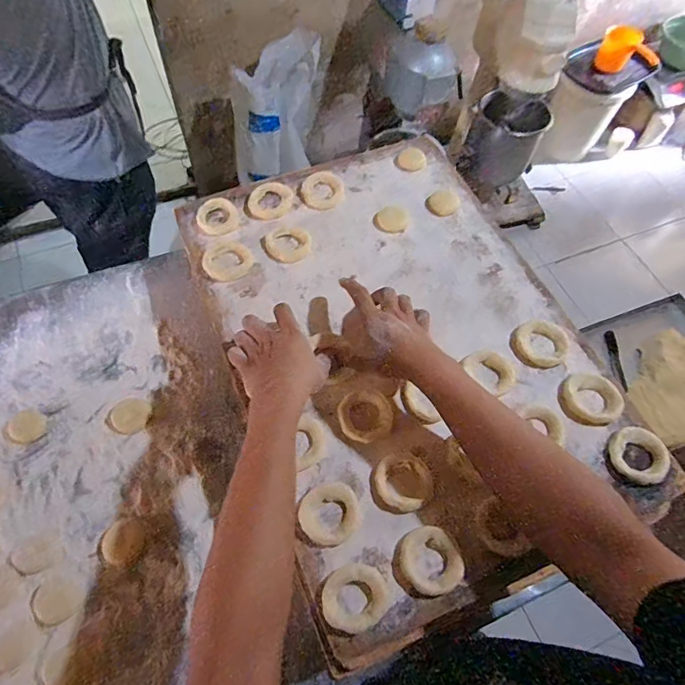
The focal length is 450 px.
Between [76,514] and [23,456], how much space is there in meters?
0.110

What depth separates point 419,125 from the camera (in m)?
1.582

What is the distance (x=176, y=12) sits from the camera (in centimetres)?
146.9

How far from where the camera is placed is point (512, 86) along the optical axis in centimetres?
161.8

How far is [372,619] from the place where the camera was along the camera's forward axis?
1.371 ft

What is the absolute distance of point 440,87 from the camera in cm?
148.8

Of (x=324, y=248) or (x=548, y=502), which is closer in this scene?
(x=548, y=502)

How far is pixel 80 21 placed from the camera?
780mm

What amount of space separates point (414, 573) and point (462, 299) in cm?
34.0

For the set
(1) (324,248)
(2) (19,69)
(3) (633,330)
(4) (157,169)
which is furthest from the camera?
(4) (157,169)

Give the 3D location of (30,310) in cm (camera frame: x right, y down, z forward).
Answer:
(-47.4, -4.8, 67.3)

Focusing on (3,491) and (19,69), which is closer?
(3,491)

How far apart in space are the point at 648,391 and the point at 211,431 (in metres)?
1.850

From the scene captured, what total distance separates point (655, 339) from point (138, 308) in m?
1.887

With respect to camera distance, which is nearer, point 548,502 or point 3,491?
point 548,502

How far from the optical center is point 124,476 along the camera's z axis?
1.809 ft

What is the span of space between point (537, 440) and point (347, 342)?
0.237m

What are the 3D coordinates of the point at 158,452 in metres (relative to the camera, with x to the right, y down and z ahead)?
(-0.238, 0.143, 0.569)

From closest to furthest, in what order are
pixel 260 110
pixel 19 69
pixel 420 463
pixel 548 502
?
pixel 548 502 → pixel 420 463 → pixel 19 69 → pixel 260 110

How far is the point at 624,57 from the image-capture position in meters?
2.107

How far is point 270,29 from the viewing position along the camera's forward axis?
156.8 cm

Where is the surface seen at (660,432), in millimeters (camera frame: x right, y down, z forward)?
(1221, 352, 1776)

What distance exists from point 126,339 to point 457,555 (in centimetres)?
52.0
